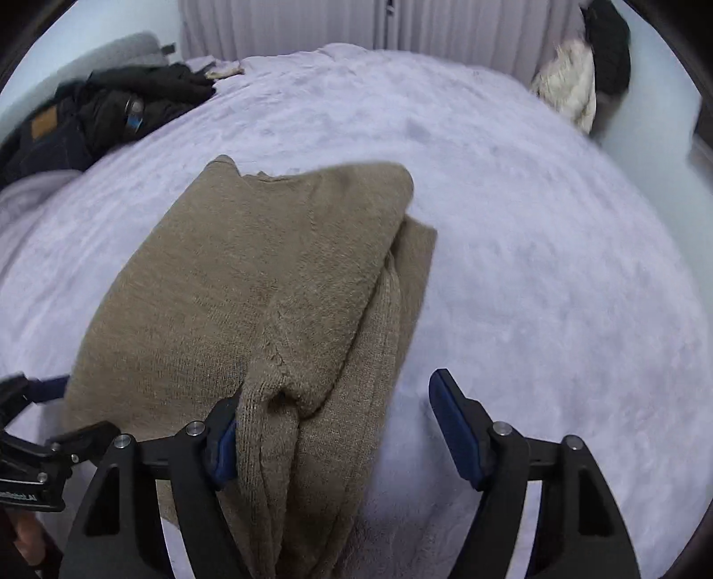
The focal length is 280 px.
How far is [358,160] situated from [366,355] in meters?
0.225

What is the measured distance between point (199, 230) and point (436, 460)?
0.664 ft

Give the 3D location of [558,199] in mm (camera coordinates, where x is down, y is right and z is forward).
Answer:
(-124, 248, 237)

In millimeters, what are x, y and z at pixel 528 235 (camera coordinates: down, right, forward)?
(-62, 163, 205)

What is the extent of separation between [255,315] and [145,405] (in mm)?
78

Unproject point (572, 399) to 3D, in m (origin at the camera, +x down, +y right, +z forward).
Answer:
(0.062, 0.145, 0.126)

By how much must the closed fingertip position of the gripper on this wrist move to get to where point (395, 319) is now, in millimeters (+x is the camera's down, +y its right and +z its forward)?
(-29, 22, 10)

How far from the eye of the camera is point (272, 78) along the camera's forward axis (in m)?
0.563

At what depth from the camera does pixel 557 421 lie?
120 mm

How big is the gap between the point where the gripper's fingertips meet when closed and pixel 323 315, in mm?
37

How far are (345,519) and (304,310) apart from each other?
94 mm

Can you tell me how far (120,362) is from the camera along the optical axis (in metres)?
0.104

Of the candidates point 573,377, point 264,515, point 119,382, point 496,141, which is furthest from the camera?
point 496,141

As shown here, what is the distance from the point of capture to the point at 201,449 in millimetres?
65

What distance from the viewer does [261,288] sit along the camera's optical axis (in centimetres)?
14.7

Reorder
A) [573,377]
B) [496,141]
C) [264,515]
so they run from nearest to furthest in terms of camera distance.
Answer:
[264,515]
[573,377]
[496,141]

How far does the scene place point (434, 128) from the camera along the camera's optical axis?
0.303 meters

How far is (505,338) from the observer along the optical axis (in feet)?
0.505

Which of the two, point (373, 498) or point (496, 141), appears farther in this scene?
point (496, 141)

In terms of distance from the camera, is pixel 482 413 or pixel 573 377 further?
pixel 573 377

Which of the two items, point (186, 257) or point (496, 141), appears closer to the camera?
point (186, 257)

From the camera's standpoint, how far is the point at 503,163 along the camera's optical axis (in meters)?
0.264

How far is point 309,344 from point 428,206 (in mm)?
174

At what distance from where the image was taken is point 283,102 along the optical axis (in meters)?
0.403

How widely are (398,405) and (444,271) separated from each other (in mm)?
101

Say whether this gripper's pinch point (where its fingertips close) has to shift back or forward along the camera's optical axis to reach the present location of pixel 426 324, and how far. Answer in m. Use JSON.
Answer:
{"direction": "forward", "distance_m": 0.032}

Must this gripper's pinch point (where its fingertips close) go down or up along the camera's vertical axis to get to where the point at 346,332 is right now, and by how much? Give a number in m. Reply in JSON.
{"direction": "up", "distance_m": 0.024}
